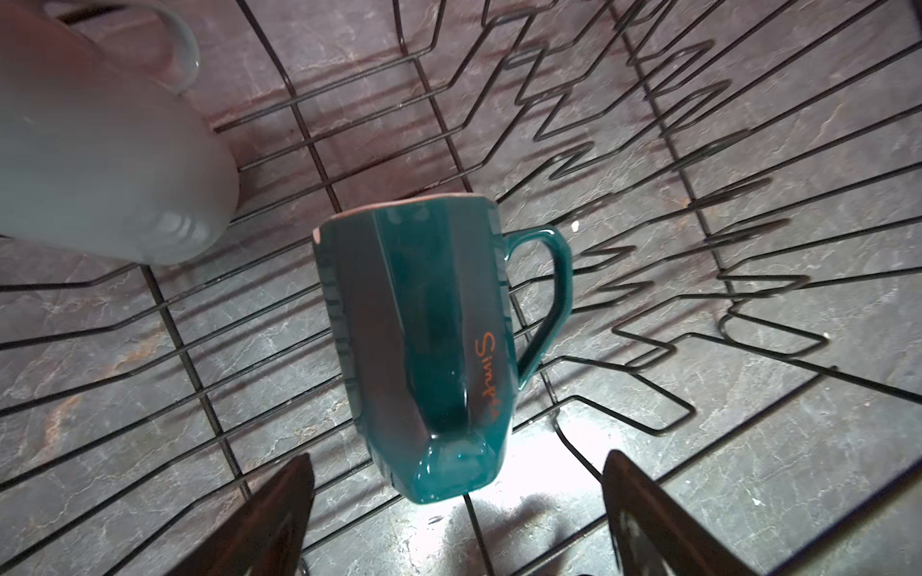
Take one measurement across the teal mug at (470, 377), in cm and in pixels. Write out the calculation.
Real size ≈ 10.8 cm
Endpoints: (430, 196), (493, 479)
Size in the image = √((493 − 430)² + (479 − 196)²) = 290 px
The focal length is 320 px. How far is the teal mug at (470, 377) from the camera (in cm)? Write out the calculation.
Depth = focal length × real size ÷ size in the image = 320 × 10.8 ÷ 290 = 11.9 cm
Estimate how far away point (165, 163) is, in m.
0.140
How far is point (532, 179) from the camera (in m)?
0.237
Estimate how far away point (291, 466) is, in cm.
8.6
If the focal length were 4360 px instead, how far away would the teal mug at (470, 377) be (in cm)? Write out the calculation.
Depth = focal length × real size ÷ size in the image = 4360 × 10.8 ÷ 290 = 162.4 cm
